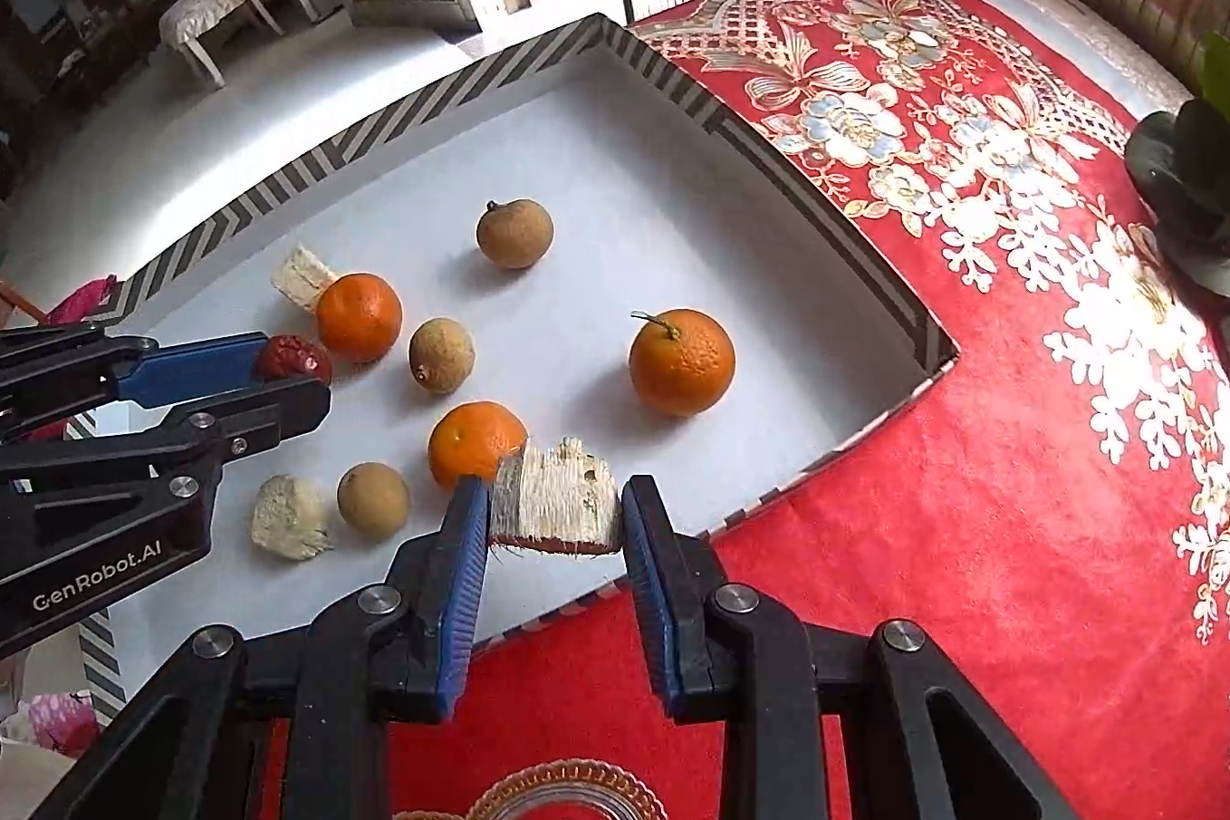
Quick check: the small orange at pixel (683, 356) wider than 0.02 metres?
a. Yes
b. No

a. Yes

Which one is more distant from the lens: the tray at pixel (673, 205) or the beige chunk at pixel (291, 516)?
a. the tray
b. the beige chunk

a. the tray

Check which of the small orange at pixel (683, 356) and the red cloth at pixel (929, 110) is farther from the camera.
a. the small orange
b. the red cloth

b. the red cloth

